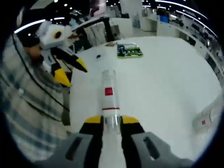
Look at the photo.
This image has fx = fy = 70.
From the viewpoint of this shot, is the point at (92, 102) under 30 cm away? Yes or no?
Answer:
yes
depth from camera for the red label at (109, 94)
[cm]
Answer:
11.8 cm
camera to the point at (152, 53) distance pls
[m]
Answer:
0.297 m
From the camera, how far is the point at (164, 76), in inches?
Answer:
8.3 in
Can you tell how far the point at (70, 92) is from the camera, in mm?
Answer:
237 mm
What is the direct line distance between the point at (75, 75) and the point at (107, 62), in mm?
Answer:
148 mm
